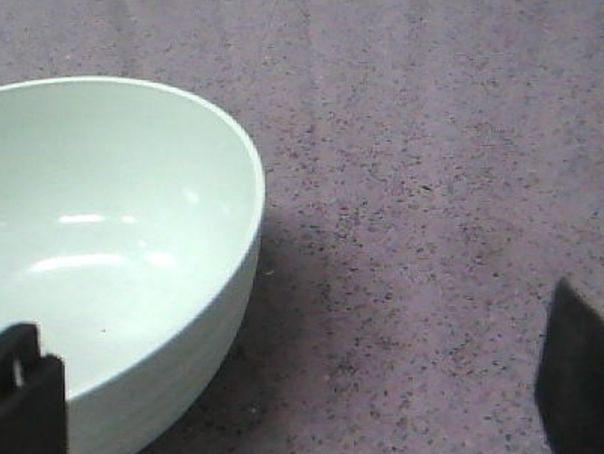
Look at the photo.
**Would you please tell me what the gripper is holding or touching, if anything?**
The gripper doesn't appear to be holding anything, though one dark finger overlaps the rounded item at the left in view.

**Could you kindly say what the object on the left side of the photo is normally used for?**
It is normally used for holding or serving food.

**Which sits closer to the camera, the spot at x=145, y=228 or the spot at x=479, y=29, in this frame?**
spot at x=145, y=228

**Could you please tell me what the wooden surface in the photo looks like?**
It's not wooden; it's speckled and stone-like.

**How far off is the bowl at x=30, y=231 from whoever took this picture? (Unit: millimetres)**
373

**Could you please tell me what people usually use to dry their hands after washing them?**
A towel.

